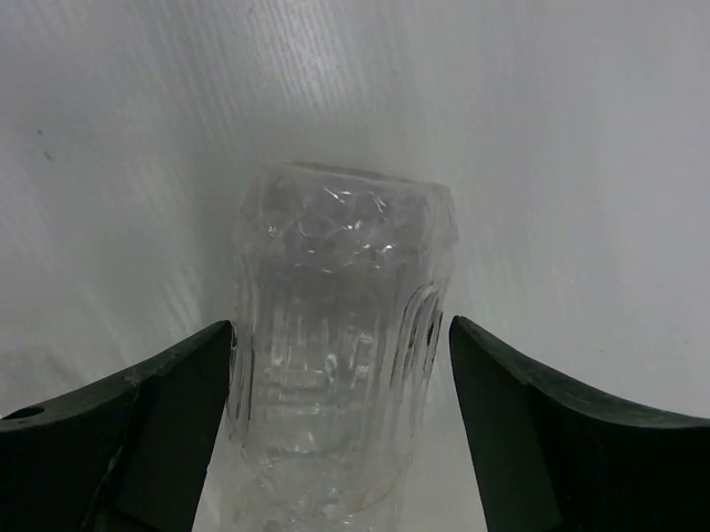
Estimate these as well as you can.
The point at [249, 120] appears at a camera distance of 14.2 cm.
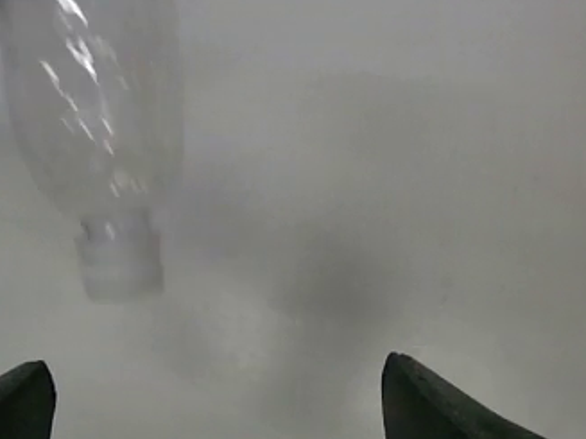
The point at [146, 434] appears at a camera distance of 37.7 cm.
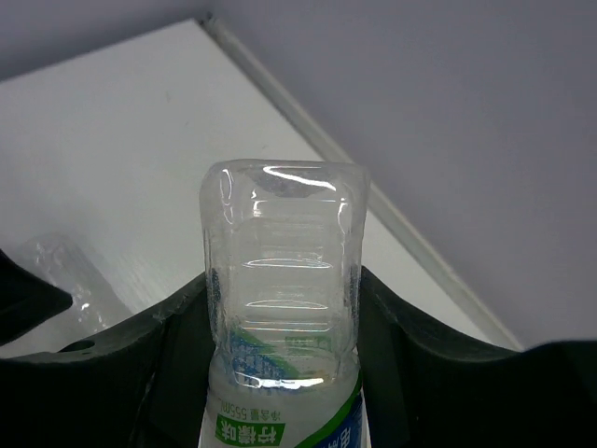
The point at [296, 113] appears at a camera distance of 61.0 cm.
